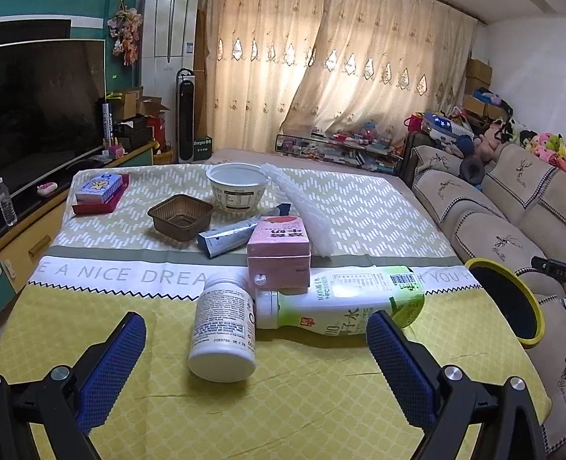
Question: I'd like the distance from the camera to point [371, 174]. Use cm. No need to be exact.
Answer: Approx. 240 cm.

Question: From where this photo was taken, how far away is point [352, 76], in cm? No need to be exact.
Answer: Approx. 248 cm.

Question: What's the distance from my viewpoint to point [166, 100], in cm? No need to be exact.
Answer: Approx. 213 cm.

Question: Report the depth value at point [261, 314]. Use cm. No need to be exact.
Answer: Approx. 21 cm.

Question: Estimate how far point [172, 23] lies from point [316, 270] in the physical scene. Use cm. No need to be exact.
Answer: Approx. 265 cm.

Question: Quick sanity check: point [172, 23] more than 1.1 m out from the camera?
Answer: Yes.

